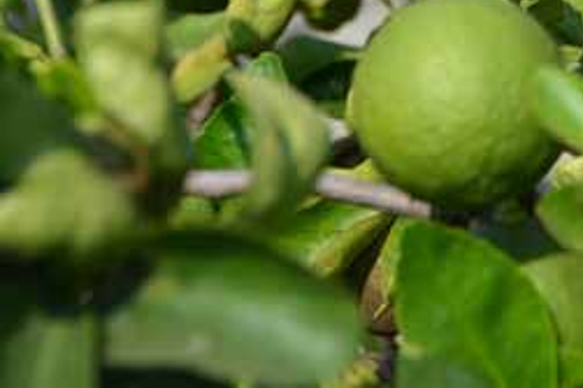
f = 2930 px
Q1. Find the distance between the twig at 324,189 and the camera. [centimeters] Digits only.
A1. 61.0

